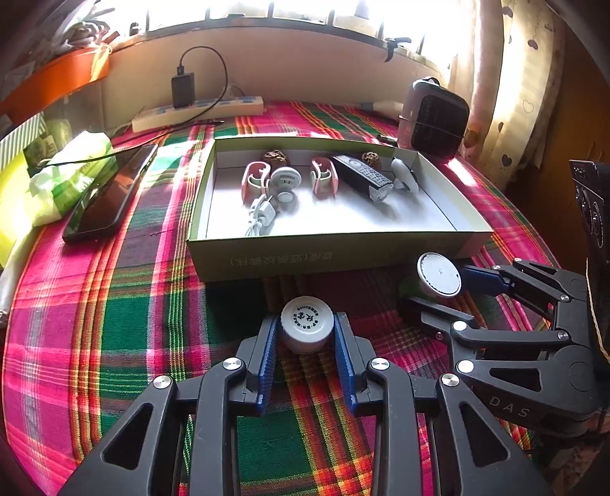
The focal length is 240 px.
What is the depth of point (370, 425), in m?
0.10
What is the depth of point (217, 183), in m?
0.20
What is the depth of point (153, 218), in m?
0.17
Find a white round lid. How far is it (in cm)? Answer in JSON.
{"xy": [308, 321], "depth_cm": 11.3}
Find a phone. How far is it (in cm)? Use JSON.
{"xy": [109, 202], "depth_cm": 16.4}
